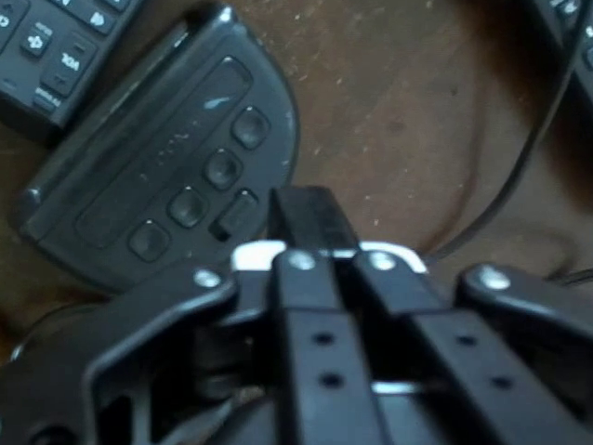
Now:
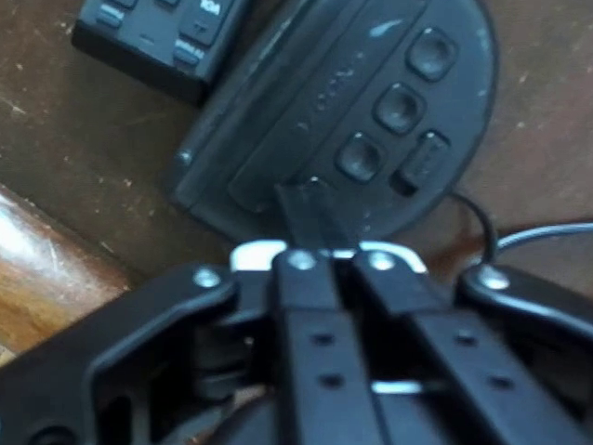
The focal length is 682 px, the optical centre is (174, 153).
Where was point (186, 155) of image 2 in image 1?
[35, 191]
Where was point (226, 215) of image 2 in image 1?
[69, 249]
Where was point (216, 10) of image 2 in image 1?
[75, 66]
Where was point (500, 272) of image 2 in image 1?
on the gripper
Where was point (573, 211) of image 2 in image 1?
hidden
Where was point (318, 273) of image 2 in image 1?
on the gripper
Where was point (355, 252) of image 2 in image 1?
on the gripper
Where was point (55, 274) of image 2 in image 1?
out of view
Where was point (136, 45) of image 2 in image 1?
out of view
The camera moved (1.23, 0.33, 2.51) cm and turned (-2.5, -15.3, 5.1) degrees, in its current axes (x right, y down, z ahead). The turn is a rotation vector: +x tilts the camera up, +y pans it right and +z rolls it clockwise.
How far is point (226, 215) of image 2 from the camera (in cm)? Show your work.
In image 1: (69, 249)
Lens distortion: small
Without the rotation = (69, 249) rotated by (2.5, 15.3, -5.1) degrees = (260, 219)
Parallax in x = 260 - 226 = 34 px
Pixels from centre = 260 - 174 = 86 px
Depth = (focal length * move right - pixels from centre * move ahead) / parallax = (682 * 1.23 - 86 * 2.51) / 34 = (838.86 - 215.86) / 34 = 623 / 34 = 18.3 cm
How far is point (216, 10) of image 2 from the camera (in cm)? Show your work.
In image 1: (75, 66)
Lens distortion: small
Without the rotation = (75, 66) rotated by (2.5, 15.3, -5.1) degrees = (249, 37)
Parallax in x = 249 - 216 = 33 px
Pixels from centre = 249 - 174 = 75 px
Depth = (focal length * move right - pixels from centre * move ahead) / parallax = (682 * 1.23 - 75 * 2.51) / 33 = (838.86 - 188.25) / 33 = 650.61 / 33 = 19.7 cm
